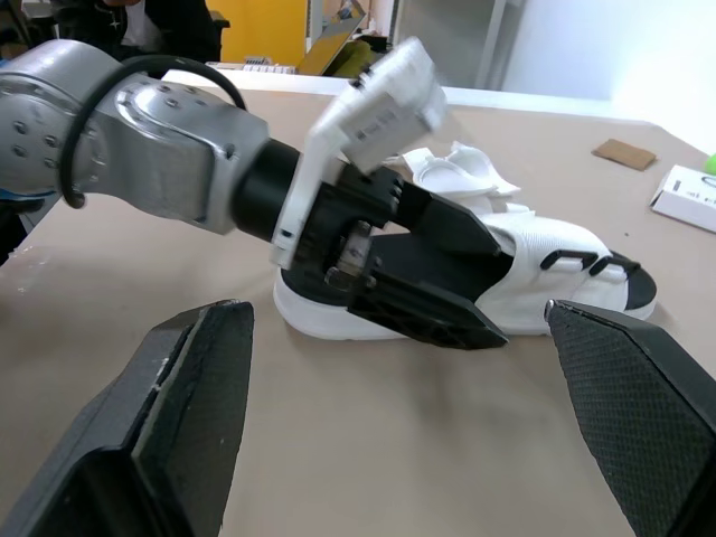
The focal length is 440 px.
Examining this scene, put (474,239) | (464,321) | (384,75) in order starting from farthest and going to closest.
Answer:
(474,239)
(464,321)
(384,75)

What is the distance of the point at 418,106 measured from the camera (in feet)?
0.53

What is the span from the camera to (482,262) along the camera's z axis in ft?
0.83

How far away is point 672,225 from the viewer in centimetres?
42.1

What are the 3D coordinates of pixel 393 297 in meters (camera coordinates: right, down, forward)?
(0.013, 0.011, 0.186)

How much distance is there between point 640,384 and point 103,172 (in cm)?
21.7

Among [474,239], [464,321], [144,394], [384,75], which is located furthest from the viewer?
[474,239]

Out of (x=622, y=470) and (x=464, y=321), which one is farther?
(x=464, y=321)

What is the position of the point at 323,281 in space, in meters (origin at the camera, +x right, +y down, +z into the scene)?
(-0.018, 0.005, 0.210)

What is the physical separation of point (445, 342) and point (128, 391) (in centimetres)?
15.6

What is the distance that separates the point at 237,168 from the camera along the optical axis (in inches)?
7.64

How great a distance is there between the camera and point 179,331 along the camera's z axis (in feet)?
0.24

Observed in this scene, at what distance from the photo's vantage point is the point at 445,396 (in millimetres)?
228

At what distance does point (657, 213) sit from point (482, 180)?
0.757ft

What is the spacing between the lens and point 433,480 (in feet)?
0.63

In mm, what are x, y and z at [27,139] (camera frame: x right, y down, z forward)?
(-144, -56, 187)

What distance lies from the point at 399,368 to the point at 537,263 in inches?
3.68

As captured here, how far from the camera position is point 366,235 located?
19.5 cm

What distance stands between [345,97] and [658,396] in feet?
0.48

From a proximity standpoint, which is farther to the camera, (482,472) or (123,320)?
(123,320)

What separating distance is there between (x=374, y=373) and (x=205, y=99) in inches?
6.30

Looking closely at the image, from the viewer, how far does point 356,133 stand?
0.17m

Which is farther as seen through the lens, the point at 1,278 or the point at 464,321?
the point at 1,278
